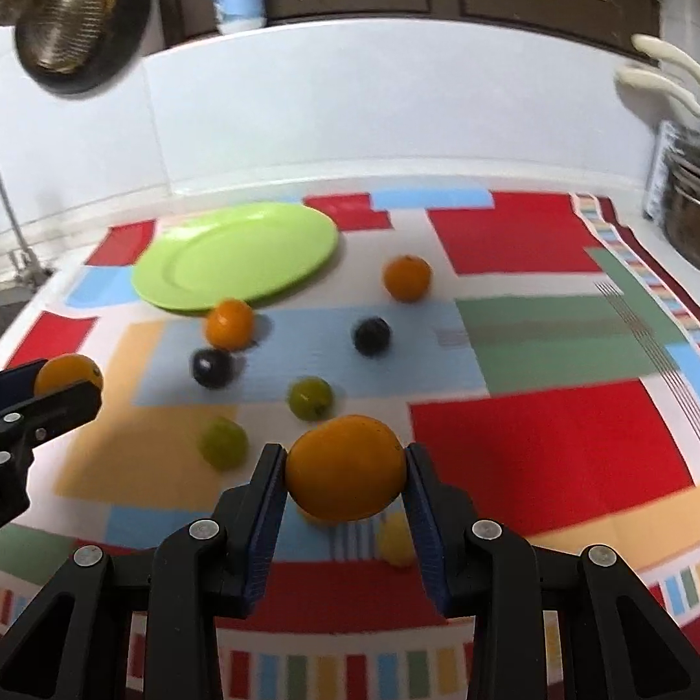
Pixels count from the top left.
Suppose the sink tap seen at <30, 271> and the dark fruit seen at <210, 364> trade spots. Would the sink tap then be the one farther left in the image? -> no
Which side edge, left or right, could the sink tap reach with the shorter sideways trip? -> left
Which side of the dark fruit seen at <210, 364>, right or left as the camera sees it, would you poke so that it slides closer to the yellow fruit seen at <346, 469>? -> left
If the sink tap were moved to exactly where the yellow fruit seen at <346, 469> is, would it look bigger in the photo? -> yes
